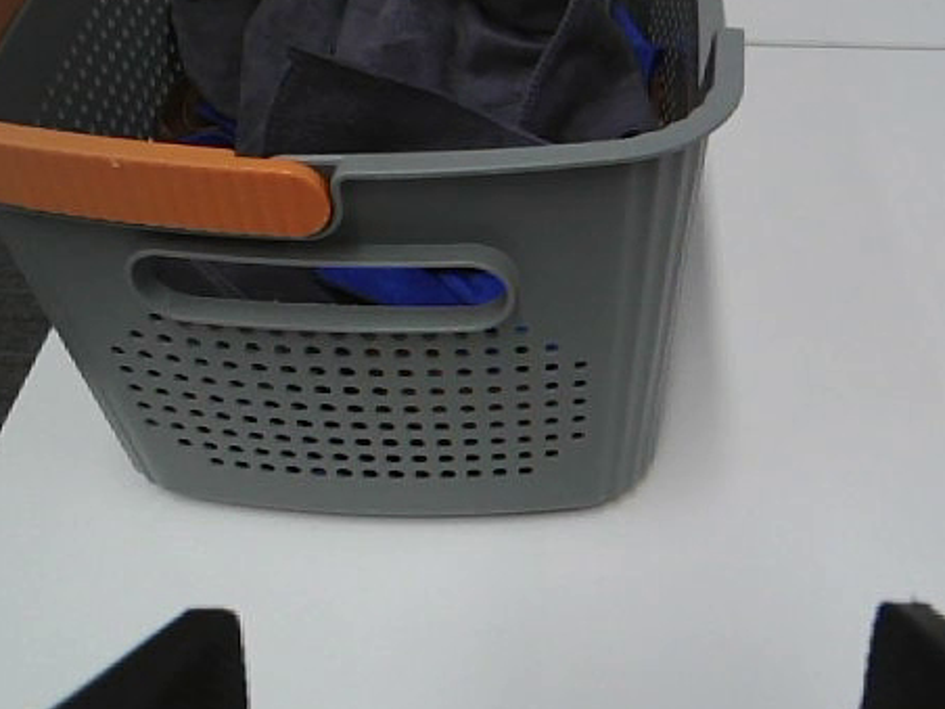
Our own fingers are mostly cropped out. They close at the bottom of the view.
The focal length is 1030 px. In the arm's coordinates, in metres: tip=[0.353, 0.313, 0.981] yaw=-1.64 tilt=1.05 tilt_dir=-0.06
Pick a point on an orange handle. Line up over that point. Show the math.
Orange handle: pixel (88, 162)
Going straight down, the gripper lands: below the image
Gap right in the image: about -0.128 m
Gap up in the image: about 0.182 m
Image right, in the arm's axes = (cos(yaw), sin(yaw)) = (cos(-1.64), sin(-1.64)) = (-0.069, -0.998)
Image up, in the arm's axes = (-sin(yaw), cos(yaw)) = (0.998, -0.069)
Move = gap right * image right + gap up * image up = -0.128 * (-0.069, -0.998) + 0.182 * (0.998, -0.069) = (0.190, 0.115) m
Target = tip + move = (0.353, 0.313) + (0.190, 0.115) = (0.543, 0.428) m
Length of the move = sqrt(0.190^2 + 0.115^2) = 0.222 m
Lined up to begin with (within 0.02 m)? 0.222 >= 0.02, so no
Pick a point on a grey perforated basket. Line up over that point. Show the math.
Grey perforated basket: pixel (394, 400)
Going straight down, the gripper lands: below the image
Gap right in the image: about -0.057 m
Gap up in the image: about 0.185 m
Image right, in the arm's axes = (cos(yaw), sin(yaw)) = (cos(-1.64), sin(-1.64)) = (-0.069, -0.998)
Image up, in the arm's axes = (-sin(yaw), cos(yaw)) = (0.998, -0.069)
Move = gap right * image right + gap up * image up = -0.057 * (-0.069, -0.998) + 0.185 * (0.998, -0.069) = (0.189, 0.044) m
Target = tip + move = (0.353, 0.313) + (0.189, 0.044) = (0.542, 0.357) m
Length of the move = sqrt(0.189^2 + 0.044^2) = 0.194 m
Lined up to begin with (within 0.02 m)? 0.194 >= 0.02, so no
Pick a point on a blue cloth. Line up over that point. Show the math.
Blue cloth: pixel (415, 285)
Going straight down, the gripper lands: below the image
Gap right in the image: about -0.059 m
Gap up in the image: about 0.266 m
Image right, in the arm's axes = (cos(yaw), sin(yaw)) = (cos(-1.64), sin(-1.64)) = (-0.069, -0.998)
Image up, in the arm's axes = (-sin(yaw), cos(yaw)) = (0.998, -0.069)
Move = gap right * image right + gap up * image up = -0.059 * (-0.069, -0.998) + 0.266 * (0.998, -0.069) = (0.270, 0.041) m
Target = tip + move = (0.353, 0.313) + (0.270, 0.041) = (0.623, 0.354) m
Length of the move = sqrt(0.270^2 + 0.041^2) = 0.273 m
Lined up to begin with (within 0.02 m)? 0.273 >= 0.02, so no
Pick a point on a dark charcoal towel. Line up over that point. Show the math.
Dark charcoal towel: pixel (415, 47)
Going straight down, the gripper lands: below the image
Gap right in the image: about -0.067 m
Gap up in the image: about 0.396 m
Image right, in the arm's axes = (cos(yaw), sin(yaw)) = (cos(-1.64), sin(-1.64)) = (-0.069, -0.998)
Image up, in the arm's axes = (-sin(yaw), cos(yaw)) = (0.998, -0.069)
Move = gap right * image right + gap up * image up = -0.067 * (-0.069, -0.998) + 0.396 * (0.998, -0.069) = (0.400, 0.040) m
Target = tip + move = (0.353, 0.313) + (0.400, 0.040) = (0.753, 0.353) m
Length of the move = sqrt(0.400^2 + 0.040^2) = 0.402 m
Lined up to begin with (within 0.02 m)? 0.402 >= 0.02, so no
